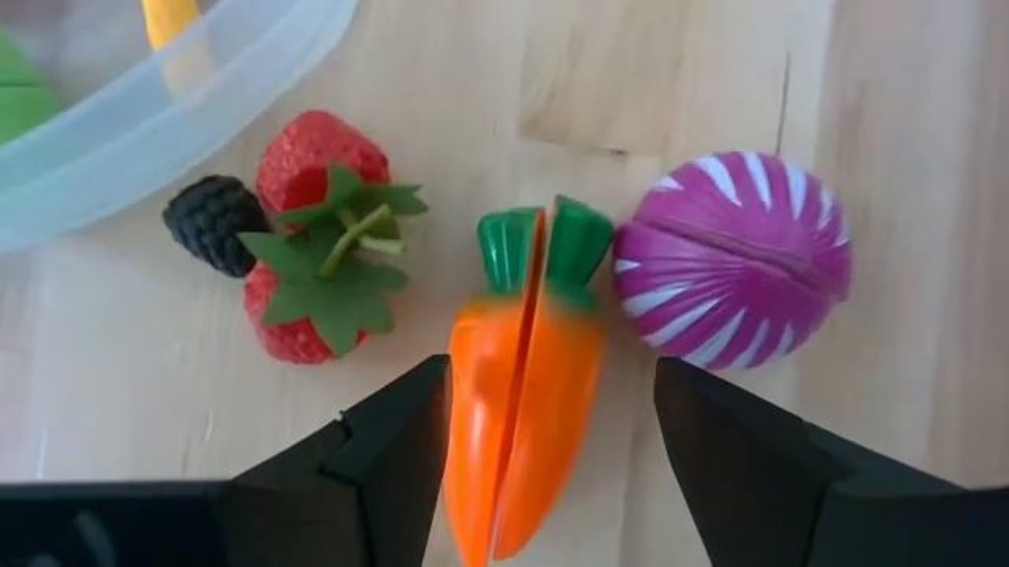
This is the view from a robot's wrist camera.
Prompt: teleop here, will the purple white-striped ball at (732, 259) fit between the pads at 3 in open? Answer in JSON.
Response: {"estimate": true}

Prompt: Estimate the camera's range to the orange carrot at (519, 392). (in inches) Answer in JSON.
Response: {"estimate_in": 4.5}

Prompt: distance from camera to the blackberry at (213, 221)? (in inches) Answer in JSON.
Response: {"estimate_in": 5.0}

